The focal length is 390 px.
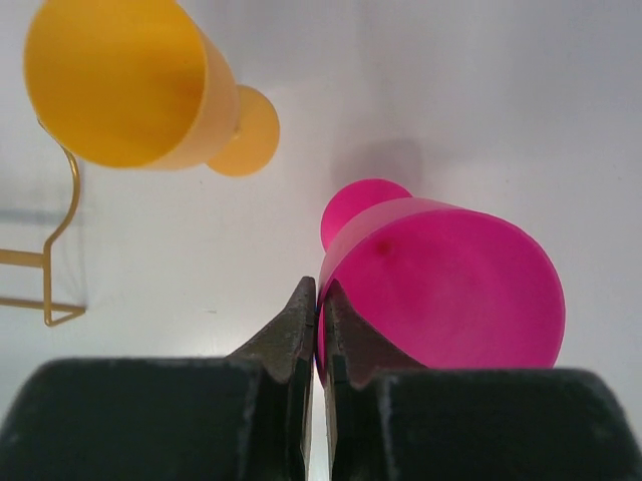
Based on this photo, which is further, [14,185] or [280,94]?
[14,185]

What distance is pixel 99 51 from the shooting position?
0.19m

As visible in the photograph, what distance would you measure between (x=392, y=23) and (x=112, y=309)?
34.8 cm

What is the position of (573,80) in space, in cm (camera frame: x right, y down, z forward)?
(19.4, -12.5, 30.2)

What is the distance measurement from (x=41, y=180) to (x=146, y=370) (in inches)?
15.94

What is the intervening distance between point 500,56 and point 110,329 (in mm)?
410

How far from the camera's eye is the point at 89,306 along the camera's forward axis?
362 millimetres

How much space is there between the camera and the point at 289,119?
325mm

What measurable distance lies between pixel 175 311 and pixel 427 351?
25.8cm

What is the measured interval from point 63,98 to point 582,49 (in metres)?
0.35

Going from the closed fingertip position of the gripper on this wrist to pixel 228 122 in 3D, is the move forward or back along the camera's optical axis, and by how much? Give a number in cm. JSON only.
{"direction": "forward", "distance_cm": 6.0}

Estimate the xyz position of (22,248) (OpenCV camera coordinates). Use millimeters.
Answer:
(-281, 7, 361)

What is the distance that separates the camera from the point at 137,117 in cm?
23.2

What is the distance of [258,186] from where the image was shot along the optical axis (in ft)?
1.10

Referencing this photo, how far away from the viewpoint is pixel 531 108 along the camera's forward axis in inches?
12.10

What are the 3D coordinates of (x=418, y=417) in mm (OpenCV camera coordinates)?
(8, 14, 31)

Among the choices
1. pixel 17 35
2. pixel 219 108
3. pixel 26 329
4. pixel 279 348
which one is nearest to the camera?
pixel 279 348

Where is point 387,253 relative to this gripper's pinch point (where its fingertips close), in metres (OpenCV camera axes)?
(0.031, -0.011, 0.032)

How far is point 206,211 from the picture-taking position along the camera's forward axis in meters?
0.34

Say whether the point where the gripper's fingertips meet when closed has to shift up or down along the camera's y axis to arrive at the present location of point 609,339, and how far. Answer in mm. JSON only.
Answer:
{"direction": "down", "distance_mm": 65}

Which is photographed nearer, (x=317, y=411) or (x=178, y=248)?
(x=317, y=411)

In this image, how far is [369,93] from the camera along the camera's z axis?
1.041 ft

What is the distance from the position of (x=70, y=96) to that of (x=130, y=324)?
0.771ft

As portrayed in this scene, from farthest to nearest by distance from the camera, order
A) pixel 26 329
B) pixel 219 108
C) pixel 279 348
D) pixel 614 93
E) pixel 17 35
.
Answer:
pixel 26 329, pixel 17 35, pixel 614 93, pixel 219 108, pixel 279 348

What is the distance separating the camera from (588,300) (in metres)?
0.32

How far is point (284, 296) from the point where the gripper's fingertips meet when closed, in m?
0.20
